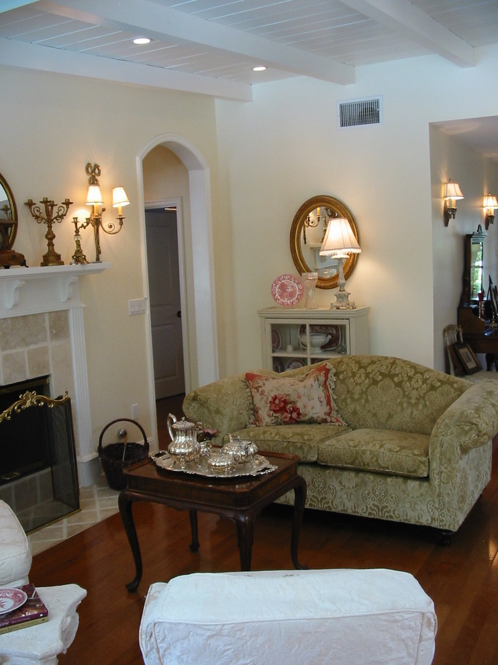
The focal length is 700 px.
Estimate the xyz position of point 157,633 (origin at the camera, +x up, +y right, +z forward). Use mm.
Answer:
(-576, -175, 1335)

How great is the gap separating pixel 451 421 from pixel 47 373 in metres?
2.45

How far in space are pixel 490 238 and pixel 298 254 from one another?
3113 mm

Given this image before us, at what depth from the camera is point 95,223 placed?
15.1 ft

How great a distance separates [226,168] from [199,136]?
38 centimetres

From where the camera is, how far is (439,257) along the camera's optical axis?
5398 mm

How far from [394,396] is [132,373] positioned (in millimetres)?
1970

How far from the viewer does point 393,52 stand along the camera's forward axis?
4.84 metres

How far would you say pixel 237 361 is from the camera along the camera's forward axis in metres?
6.09

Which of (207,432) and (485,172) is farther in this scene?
(485,172)

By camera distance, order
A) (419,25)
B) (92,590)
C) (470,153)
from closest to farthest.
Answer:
(92,590) → (419,25) → (470,153)

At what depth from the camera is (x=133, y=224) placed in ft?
16.5

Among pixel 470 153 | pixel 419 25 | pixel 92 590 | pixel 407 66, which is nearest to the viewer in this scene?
pixel 92 590

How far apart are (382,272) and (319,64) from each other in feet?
5.17

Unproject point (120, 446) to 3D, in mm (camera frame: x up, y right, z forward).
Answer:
(-784, -886, 4812)

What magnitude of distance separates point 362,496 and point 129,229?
253cm

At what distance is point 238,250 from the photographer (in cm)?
597

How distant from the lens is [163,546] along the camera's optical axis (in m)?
3.67

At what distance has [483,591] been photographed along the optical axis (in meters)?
3.02

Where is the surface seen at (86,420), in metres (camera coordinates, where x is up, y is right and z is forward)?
(-0.59, -1.08, 4.64)

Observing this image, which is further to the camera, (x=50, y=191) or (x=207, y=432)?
(x=50, y=191)

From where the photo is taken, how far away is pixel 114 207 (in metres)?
4.85

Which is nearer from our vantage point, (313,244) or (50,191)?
(50,191)
